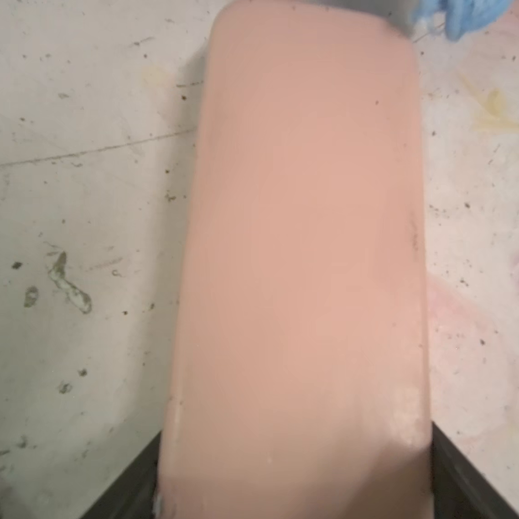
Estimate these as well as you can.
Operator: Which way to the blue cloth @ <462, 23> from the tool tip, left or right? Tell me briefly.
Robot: Right, no doubt.
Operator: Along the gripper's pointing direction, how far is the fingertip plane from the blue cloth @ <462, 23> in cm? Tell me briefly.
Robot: Still 9.3 centimeters.
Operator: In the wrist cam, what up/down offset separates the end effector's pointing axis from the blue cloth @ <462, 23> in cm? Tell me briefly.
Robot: 11.5 centimeters up relative to the gripper axis.
